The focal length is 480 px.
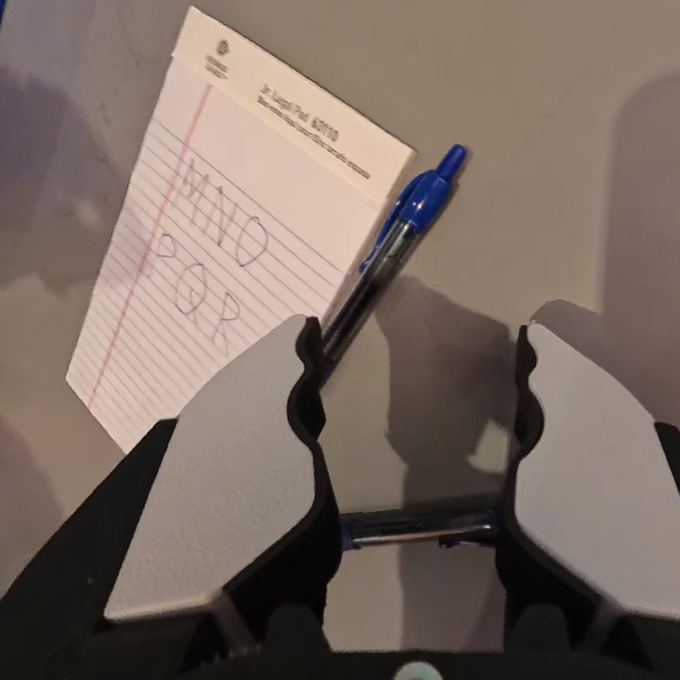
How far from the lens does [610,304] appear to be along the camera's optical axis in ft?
0.432

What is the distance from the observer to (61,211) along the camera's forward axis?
0.296 m

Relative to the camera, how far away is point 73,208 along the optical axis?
28.9 cm

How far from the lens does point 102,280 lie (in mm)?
275

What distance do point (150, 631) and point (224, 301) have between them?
173mm

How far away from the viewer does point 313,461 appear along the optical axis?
0.081 metres

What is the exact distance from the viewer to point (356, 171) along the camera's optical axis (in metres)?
0.179

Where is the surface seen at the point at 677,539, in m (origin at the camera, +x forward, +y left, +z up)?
(0.060, -0.049, -0.029)

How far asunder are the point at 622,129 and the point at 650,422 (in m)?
0.092

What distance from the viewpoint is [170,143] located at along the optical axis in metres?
0.237

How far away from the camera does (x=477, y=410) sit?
0.158 meters

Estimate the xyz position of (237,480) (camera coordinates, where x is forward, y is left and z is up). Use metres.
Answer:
(0.080, 0.015, -0.023)

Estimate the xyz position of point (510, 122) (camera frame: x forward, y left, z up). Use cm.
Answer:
(14.7, -5.6, 6.9)

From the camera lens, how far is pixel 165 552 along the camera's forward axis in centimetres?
7.0
